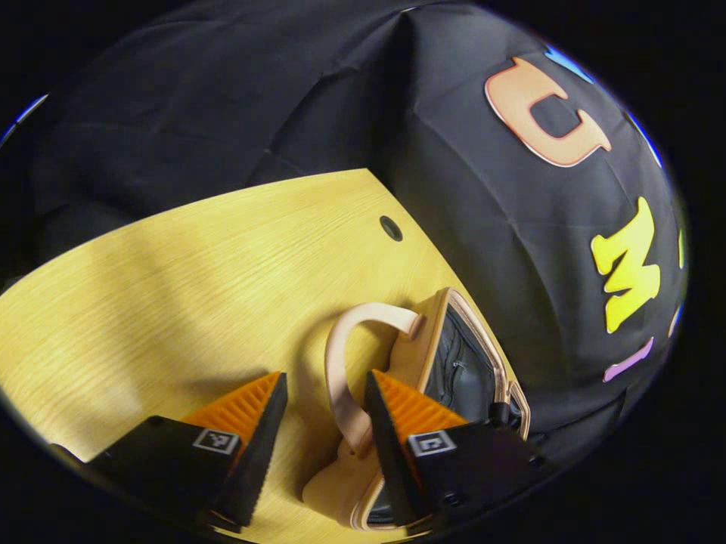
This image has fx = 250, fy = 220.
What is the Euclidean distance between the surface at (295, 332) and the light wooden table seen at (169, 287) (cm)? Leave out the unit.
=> 10.2
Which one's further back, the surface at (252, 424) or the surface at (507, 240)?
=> surface at (507, 240)
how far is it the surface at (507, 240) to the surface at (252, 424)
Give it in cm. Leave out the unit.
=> 55.2
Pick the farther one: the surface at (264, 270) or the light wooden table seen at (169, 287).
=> surface at (264, 270)
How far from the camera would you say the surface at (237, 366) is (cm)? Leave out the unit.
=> 13.1
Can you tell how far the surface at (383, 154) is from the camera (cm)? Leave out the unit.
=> 48.0
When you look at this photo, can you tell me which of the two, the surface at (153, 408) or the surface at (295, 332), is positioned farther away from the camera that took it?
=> surface at (295, 332)
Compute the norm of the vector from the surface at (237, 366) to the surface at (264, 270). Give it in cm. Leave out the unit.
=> 8.9
